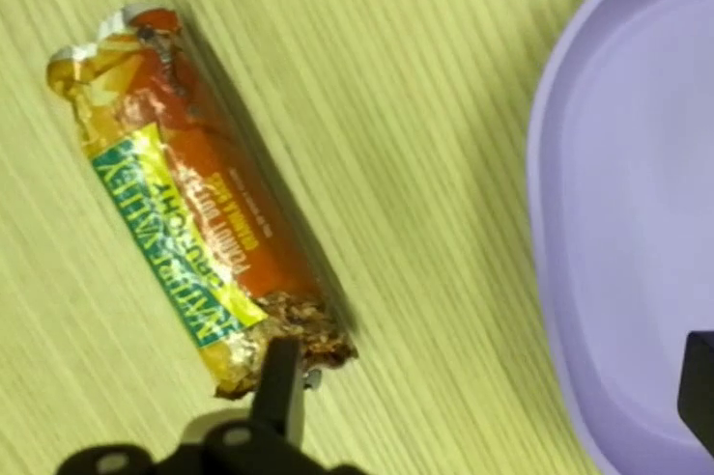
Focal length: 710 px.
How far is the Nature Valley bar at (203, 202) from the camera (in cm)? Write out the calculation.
Physical size ≈ 4.2 cm
Opposite edges: (133, 239), (257, 174)
Apparent size = √((257 − 133)² + (239 − 174)²) = 140 px
Depth = focal length × physical size ÷ apparent size = 710 × 4.2 ÷ 140 = 21.3 cm
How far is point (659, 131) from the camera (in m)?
0.22
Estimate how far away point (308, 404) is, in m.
0.25
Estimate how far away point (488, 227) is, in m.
0.23
